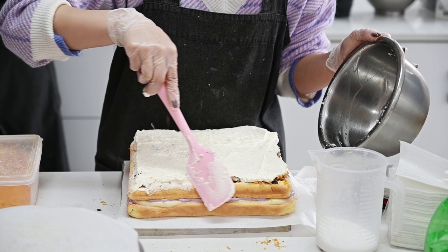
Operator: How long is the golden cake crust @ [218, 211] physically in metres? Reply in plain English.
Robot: Around 0.30 metres long.
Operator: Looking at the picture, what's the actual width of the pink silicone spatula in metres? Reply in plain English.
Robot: I'd estimate 0.06 metres.
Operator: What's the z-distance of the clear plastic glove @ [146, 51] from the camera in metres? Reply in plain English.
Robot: Estimated at 1.20 metres.
